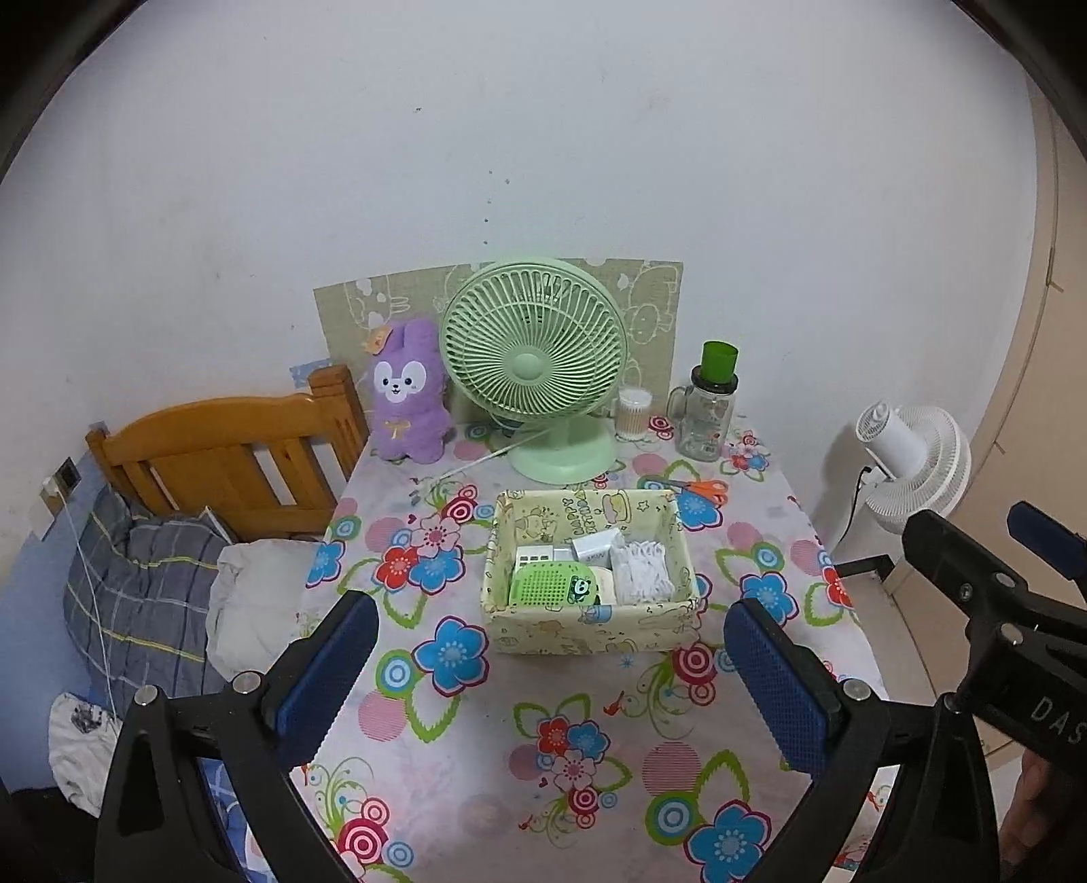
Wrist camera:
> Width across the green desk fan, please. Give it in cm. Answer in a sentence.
The true width of the green desk fan is 20.7 cm.
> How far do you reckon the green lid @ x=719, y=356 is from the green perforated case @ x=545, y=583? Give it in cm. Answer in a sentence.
Taking depth into account, the green lid @ x=719, y=356 and the green perforated case @ x=545, y=583 are 38.0 cm apart.
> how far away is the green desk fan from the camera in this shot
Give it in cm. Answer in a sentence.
Seen from the camera, the green desk fan lies at a depth of 42.0 cm.
